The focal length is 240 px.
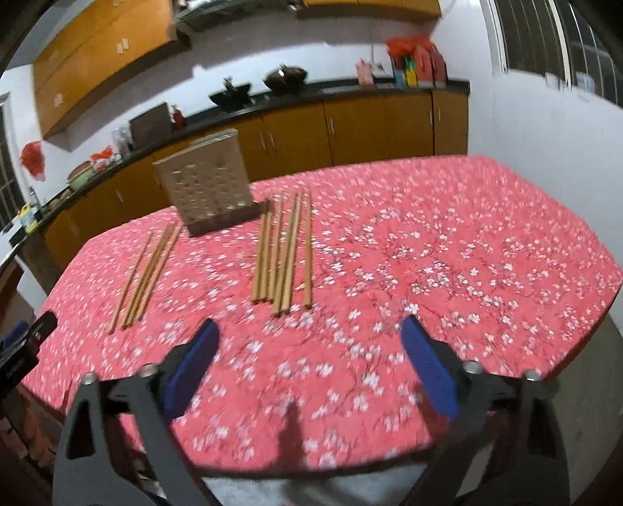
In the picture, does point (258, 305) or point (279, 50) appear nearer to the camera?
point (258, 305)

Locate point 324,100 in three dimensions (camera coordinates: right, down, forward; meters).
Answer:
(0.078, -0.934, 1.257)

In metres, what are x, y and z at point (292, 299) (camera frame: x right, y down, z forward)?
(-0.019, 0.048, 0.240)

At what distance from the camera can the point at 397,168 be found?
0.476 m

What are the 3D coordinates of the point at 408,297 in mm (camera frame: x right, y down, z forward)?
(93, 43, 216)

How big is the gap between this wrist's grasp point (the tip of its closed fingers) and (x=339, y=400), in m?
0.081

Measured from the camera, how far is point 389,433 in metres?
0.127

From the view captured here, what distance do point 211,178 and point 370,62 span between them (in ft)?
6.726

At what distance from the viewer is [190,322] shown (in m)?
0.234

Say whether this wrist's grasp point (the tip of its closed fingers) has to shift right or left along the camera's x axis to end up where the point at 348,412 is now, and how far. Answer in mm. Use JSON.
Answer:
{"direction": "right", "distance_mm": 26}

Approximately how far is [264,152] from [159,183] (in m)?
0.766

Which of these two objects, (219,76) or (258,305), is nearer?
(258,305)

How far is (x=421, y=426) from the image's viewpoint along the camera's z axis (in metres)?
0.125

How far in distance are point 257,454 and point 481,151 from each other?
2.089 m

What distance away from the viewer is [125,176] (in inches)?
49.41

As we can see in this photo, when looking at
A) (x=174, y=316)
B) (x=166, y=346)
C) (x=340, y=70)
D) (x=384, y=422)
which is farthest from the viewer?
(x=340, y=70)

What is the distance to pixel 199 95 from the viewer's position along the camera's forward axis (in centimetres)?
150.9

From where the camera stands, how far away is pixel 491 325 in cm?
17.0

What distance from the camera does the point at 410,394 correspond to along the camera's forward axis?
0.483 ft

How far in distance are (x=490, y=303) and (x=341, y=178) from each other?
0.362 meters

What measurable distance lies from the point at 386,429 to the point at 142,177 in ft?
5.944

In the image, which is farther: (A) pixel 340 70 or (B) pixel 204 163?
(A) pixel 340 70

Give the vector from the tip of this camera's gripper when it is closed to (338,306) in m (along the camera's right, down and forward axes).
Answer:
(0.025, 0.015, 0.095)

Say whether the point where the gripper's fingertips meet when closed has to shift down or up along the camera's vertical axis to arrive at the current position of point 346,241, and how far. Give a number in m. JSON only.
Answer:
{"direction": "up", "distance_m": 0.051}

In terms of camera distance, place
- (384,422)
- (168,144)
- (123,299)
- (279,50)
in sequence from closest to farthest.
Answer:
(384,422) → (123,299) → (168,144) → (279,50)

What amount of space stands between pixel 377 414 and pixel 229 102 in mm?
1752

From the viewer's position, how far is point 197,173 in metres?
0.319
